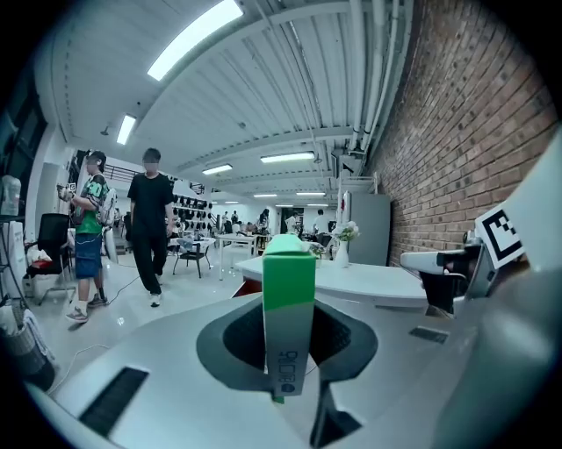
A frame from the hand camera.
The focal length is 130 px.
Find the depth of point (331, 148). In m, please. Round it. approximately 2.7 m
Point (254, 203) — depth? In m, please. Round it. approximately 4.9 m
Tell me the distance from the camera to point (239, 167). In m, please. Round it. approximately 4.0 m
Give me the depth of point (360, 153). In m, please. Round it. approximately 2.2 m
Let me know the depth of point (240, 166). In m, please. Round it. approximately 3.9 m
What distance is point (400, 242) from the camera at? In m, please. Round it. approximately 1.2 m
Depth of point (402, 246) from the viewer? In m, please. Round it. approximately 1.2 m
